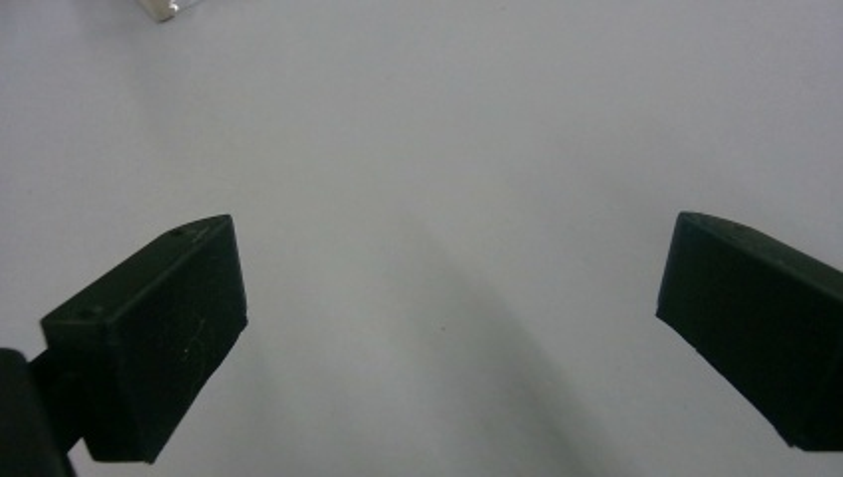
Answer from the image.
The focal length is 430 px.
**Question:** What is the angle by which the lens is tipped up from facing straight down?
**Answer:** about 29°

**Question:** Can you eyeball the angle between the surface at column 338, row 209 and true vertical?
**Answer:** about 90°

